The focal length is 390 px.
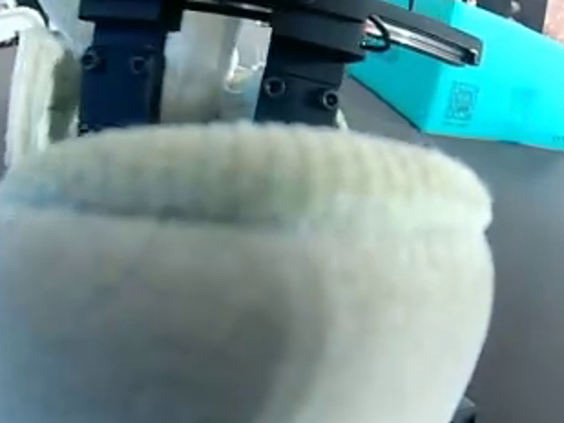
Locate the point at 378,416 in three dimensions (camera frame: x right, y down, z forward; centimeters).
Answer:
(1.3, 2.4, 4.0)

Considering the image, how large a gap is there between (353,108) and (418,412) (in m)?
0.388

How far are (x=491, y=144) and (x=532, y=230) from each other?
0.541ft

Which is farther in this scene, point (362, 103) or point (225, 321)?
point (362, 103)

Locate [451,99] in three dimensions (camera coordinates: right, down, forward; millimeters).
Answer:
(177, -113, 355)

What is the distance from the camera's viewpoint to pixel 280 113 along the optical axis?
0.307 feet

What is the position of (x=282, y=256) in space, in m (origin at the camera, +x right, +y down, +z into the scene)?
(0.000, 0.005, 0.040)

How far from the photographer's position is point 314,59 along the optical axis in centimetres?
8.8

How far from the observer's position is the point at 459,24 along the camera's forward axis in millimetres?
306

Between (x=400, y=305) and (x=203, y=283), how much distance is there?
0.022 m

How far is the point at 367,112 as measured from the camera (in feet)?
1.305

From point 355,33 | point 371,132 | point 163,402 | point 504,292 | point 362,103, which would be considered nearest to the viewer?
point 163,402

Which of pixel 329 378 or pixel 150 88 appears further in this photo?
pixel 150 88

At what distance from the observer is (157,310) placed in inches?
1.44

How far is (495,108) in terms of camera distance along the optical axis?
14.73 inches

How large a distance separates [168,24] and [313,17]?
0.121 ft

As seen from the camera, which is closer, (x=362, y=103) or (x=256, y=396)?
(x=256, y=396)

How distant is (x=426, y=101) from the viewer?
0.362m

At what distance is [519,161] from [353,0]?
386mm

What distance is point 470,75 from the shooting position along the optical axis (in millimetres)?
342

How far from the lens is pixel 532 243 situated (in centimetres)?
24.3

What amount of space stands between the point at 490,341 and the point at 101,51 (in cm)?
20.2

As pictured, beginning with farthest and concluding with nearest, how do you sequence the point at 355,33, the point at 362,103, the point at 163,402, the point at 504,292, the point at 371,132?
the point at 362,103 > the point at 371,132 > the point at 504,292 > the point at 355,33 > the point at 163,402
